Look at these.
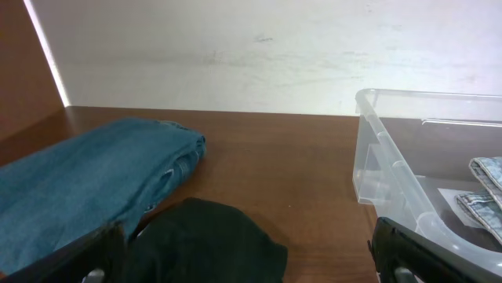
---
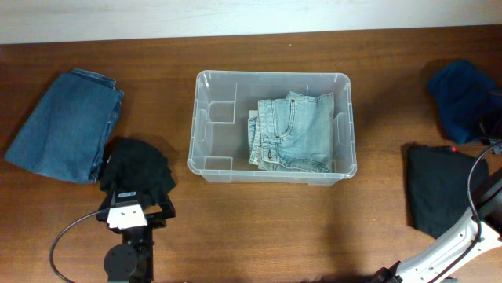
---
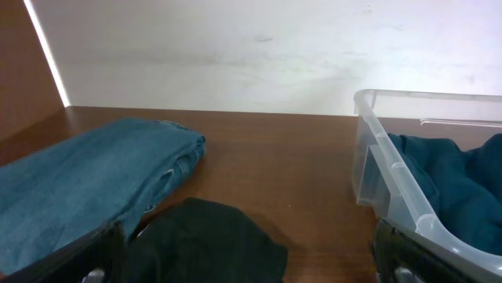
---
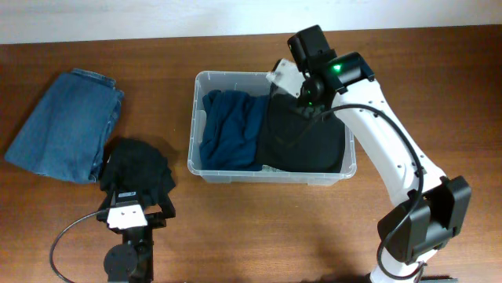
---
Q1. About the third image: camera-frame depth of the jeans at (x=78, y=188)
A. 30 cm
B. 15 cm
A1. A. 30 cm

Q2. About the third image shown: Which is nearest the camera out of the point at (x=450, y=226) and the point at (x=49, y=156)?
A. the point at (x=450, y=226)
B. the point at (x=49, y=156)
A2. A. the point at (x=450, y=226)

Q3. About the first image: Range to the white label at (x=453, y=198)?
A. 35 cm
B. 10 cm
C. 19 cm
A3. A. 35 cm

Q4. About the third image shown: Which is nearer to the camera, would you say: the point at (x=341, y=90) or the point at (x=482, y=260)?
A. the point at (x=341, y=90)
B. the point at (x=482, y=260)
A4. B. the point at (x=482, y=260)

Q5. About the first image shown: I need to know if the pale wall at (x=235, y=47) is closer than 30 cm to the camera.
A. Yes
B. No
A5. B. No

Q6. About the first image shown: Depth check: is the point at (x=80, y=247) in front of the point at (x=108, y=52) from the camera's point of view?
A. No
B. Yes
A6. B. Yes

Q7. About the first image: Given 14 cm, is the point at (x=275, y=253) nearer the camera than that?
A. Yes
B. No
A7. B. No

